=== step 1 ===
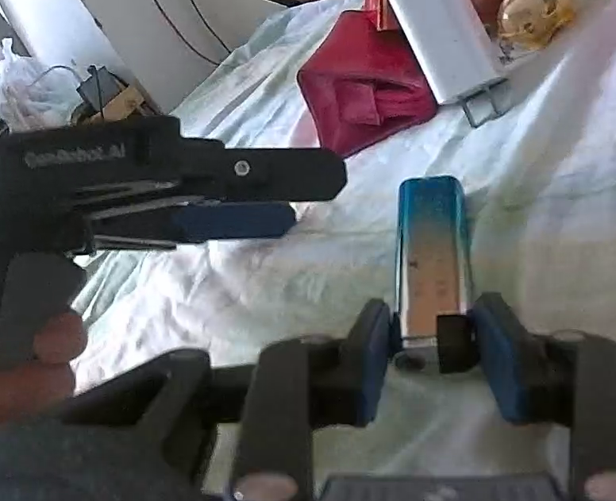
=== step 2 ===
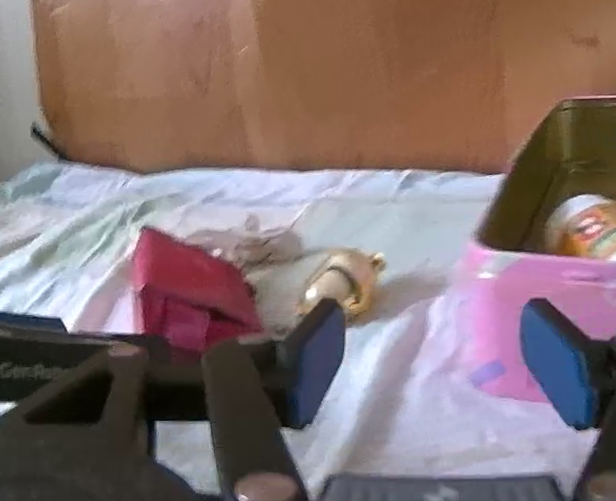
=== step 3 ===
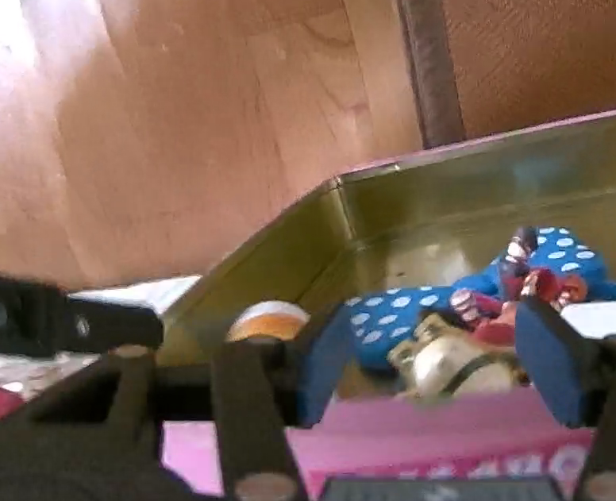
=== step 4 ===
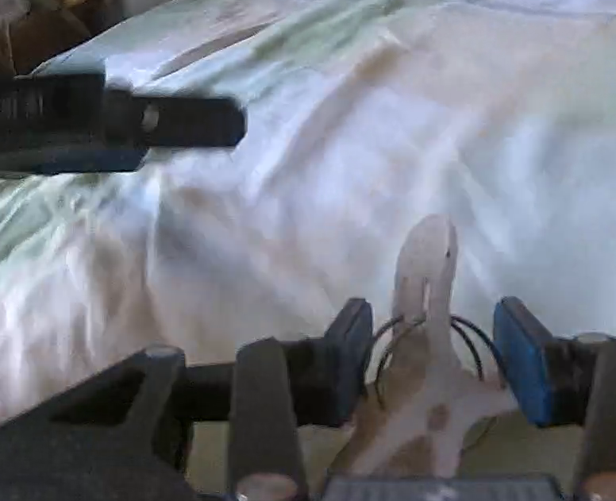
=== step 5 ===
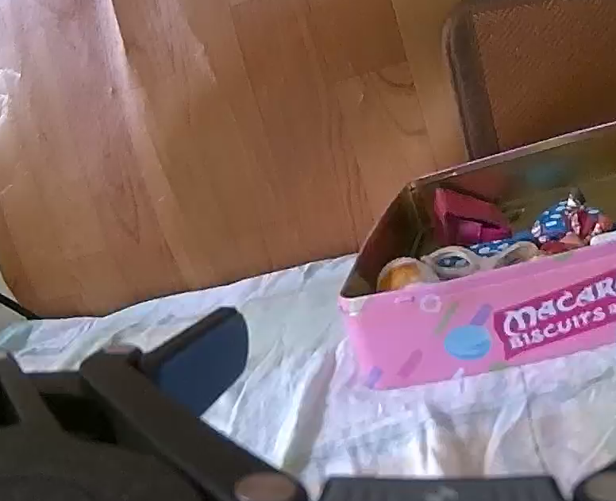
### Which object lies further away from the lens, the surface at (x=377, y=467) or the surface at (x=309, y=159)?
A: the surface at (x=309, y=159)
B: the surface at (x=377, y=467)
A

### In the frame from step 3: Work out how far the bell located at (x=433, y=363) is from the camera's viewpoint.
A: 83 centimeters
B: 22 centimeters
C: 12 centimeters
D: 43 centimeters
B

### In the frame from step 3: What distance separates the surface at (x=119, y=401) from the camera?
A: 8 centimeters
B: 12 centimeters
A

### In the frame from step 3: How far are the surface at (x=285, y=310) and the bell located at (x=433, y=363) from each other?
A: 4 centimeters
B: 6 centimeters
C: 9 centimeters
C

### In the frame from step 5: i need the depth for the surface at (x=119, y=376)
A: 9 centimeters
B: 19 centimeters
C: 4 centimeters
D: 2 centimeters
A

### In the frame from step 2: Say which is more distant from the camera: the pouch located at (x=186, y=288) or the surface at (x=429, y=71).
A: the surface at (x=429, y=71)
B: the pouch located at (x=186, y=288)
A

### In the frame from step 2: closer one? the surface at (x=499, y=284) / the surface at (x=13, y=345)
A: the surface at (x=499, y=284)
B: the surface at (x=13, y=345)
B

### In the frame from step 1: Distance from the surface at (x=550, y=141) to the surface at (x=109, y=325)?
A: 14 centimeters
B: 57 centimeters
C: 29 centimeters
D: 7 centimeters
C

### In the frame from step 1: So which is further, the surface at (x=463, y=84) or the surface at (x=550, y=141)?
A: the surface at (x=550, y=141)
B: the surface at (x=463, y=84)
B

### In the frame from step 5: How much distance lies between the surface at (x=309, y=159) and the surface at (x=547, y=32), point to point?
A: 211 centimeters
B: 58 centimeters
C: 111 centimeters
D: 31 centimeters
D

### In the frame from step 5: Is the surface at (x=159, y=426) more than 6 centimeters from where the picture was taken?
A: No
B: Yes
B

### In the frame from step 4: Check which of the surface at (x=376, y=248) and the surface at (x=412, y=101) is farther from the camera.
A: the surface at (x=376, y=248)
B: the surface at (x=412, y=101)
B

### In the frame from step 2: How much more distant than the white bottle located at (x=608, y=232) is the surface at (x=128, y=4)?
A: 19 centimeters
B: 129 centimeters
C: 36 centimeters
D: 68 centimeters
C

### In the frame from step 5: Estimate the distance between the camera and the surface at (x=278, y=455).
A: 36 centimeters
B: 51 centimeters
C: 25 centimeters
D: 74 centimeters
A

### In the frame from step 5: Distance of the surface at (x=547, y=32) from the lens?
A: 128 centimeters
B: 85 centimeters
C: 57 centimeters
C

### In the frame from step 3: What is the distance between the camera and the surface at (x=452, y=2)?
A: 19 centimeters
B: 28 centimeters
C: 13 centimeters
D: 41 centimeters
D

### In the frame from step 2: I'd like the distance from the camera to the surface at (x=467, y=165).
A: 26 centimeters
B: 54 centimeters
B

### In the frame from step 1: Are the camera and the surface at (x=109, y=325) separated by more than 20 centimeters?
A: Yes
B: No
A

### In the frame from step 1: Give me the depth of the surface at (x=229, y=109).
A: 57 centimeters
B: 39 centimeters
A

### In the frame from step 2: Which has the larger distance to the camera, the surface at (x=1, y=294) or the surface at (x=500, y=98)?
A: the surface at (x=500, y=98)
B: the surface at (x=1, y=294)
A

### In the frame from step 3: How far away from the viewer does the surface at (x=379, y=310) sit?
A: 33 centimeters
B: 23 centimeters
A

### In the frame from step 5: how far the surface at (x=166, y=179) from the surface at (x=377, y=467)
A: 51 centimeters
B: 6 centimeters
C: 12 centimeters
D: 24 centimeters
A

